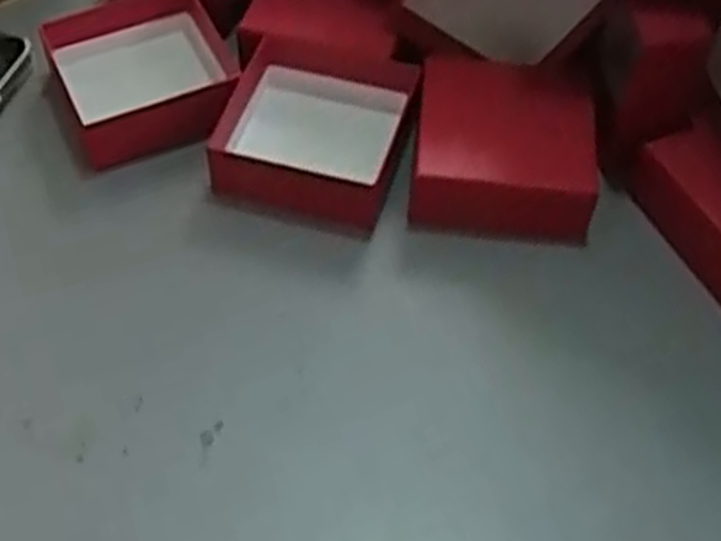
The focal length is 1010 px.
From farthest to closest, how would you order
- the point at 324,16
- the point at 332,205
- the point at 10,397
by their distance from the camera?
1. the point at 324,16
2. the point at 332,205
3. the point at 10,397

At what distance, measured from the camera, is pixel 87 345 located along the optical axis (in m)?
0.465

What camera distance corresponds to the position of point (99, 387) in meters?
0.456

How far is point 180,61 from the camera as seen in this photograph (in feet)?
2.011

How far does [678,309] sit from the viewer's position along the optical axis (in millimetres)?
491

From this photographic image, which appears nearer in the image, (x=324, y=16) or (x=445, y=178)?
(x=445, y=178)

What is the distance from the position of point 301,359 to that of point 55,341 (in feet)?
0.380

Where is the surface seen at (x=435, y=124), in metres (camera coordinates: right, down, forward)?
(0.037, -0.073, 0.506)

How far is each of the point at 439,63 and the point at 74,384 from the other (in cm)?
24.8

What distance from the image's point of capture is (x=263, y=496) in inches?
18.97

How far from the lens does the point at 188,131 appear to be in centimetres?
53.6

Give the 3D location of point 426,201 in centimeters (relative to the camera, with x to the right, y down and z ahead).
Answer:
(3.2, -3.4, 49.8)

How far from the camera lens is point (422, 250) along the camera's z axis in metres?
0.504

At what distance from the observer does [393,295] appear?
48.8 cm

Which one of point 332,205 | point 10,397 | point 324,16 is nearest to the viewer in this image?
point 10,397

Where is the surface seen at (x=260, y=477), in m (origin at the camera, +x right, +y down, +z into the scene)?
(-0.048, 0.099, 0.481)

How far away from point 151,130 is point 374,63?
0.125 meters

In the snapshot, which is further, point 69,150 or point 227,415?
point 69,150

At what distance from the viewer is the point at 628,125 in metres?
0.498

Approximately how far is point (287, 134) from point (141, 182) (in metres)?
0.088

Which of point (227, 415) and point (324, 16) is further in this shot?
point (324, 16)

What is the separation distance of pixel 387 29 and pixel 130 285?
19.6 centimetres

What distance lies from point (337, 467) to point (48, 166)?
0.730 ft
